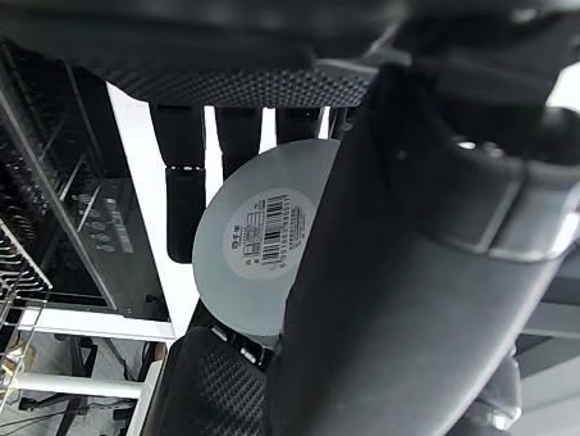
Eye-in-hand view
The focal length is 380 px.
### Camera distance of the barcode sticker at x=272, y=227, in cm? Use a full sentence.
From where the picture was taken, the barcode sticker at x=272, y=227 is about 12.1 centimetres away.

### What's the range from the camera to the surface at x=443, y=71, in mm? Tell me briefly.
The depth of the surface at x=443, y=71 is 46 millimetres.

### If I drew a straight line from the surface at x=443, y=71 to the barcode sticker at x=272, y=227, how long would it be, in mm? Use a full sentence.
The vector from the surface at x=443, y=71 to the barcode sticker at x=272, y=227 has a length of 81 millimetres.

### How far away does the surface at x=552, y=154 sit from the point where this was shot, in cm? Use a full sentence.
The camera is separated from the surface at x=552, y=154 by 4.4 centimetres.

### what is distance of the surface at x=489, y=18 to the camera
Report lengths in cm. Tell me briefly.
The surface at x=489, y=18 sits 4.4 centimetres from the camera.

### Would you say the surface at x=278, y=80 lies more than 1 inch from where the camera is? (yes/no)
Yes.

